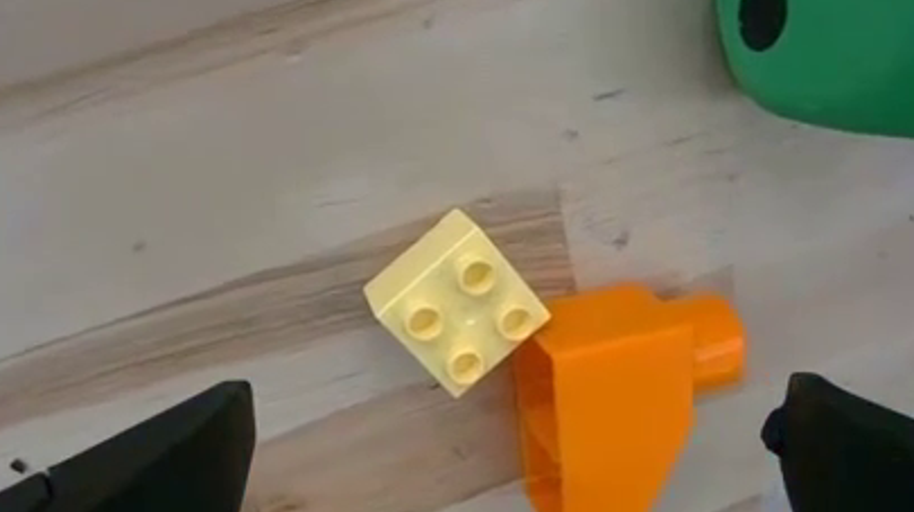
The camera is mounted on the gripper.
So in this shot, is the orange block at [608, 409] right or left of the yellow block at [452, 301]?
Right.
Down or up: in the picture, where is the yellow block at [452, 301] compared with the orange block at [608, 409]?
Up.
Is the yellow block at [452, 301] more than 1 cm wide?
Yes.
